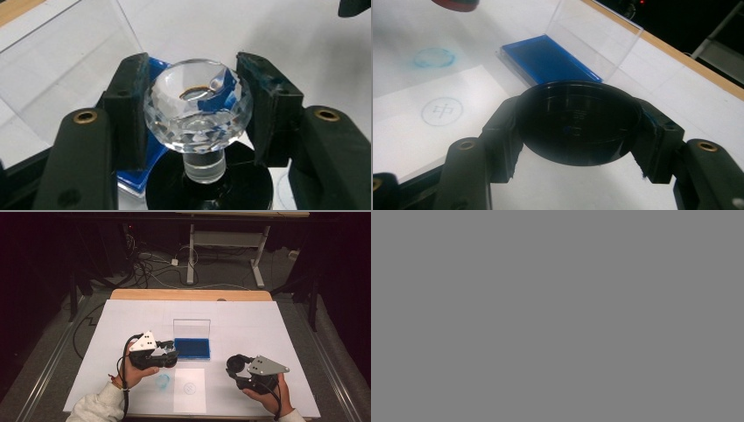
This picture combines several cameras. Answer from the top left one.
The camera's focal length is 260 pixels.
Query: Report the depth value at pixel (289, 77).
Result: Roughly 29.4 cm.
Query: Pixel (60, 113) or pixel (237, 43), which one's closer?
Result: Closer: pixel (60, 113)
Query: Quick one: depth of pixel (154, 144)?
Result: Roughly 21.9 cm from the viewpoint.
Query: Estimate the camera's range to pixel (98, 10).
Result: Depth: 24.0 cm.
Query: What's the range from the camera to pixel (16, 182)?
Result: I'd say 6.8 cm.
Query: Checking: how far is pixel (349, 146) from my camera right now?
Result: 6.7 cm from the camera.
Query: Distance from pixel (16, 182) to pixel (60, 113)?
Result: Straight line: 17.4 cm.
